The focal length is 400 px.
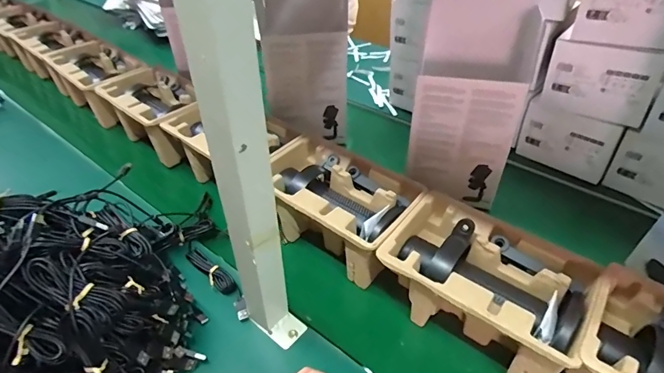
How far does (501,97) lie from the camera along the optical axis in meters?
0.549

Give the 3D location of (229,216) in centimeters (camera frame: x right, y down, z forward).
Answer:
(-11.4, 3.3, 44.6)

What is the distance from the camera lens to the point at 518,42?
1.987 feet

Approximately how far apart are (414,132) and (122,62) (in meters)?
0.717

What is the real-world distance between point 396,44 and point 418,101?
303 millimetres

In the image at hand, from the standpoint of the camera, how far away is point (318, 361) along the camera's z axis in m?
0.478

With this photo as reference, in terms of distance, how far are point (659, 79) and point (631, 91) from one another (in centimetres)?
3.5

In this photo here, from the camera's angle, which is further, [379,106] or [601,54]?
[379,106]

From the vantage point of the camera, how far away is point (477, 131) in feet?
1.936

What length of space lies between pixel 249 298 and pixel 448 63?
18.29 inches

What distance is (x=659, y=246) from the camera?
53.7cm

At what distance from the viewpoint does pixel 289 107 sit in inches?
29.76

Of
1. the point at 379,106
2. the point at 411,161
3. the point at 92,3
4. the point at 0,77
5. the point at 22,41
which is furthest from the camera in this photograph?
the point at 92,3

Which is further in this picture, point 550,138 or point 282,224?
point 550,138

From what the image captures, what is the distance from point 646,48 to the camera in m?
0.577

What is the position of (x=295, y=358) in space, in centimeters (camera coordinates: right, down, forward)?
(-4.5, 20.7, 48.2)

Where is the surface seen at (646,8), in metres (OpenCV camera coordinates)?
(0.436, -0.248, 0.555)

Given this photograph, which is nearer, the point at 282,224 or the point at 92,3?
the point at 282,224

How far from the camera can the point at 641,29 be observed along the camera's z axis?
57.0 cm

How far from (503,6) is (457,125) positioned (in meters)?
0.184

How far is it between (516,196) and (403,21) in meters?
0.413

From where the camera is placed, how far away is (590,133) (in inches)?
26.62

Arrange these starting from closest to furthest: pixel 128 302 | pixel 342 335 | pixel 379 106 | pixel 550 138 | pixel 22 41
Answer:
pixel 128 302
pixel 342 335
pixel 550 138
pixel 379 106
pixel 22 41
